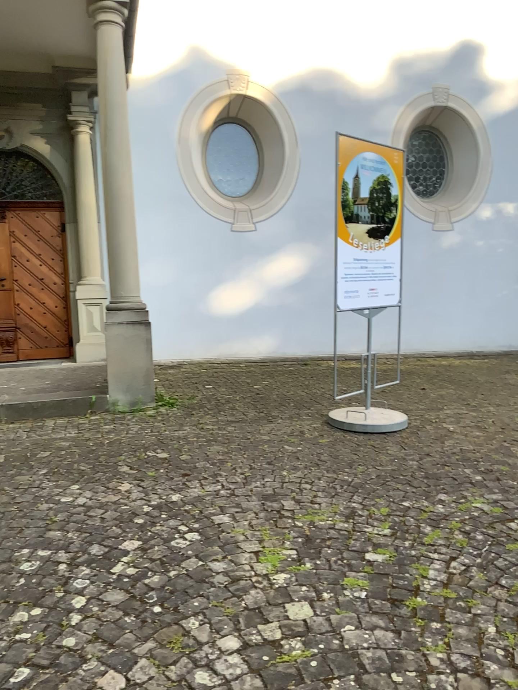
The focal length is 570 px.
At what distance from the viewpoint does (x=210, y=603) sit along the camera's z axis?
216 centimetres

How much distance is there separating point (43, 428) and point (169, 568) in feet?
8.50

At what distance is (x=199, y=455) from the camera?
3.84 meters

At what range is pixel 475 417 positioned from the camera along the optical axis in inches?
186

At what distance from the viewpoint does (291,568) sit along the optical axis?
7.89 ft

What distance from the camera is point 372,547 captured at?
2.59 m

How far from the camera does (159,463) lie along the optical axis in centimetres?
368

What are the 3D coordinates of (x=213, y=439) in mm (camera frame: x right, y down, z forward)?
(-328, 748, 4199)

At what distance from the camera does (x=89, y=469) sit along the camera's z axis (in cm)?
359

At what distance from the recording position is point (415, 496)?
318 centimetres

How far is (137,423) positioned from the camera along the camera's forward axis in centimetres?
466

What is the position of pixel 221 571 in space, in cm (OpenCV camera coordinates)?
(-15, 97, 238)

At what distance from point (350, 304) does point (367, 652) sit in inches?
121

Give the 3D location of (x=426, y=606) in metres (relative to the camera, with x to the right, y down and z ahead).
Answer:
(0.63, 1.01, 2.15)

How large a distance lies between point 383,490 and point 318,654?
148 cm

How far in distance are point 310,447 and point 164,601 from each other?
6.55ft

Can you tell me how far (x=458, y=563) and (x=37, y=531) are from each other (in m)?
1.93
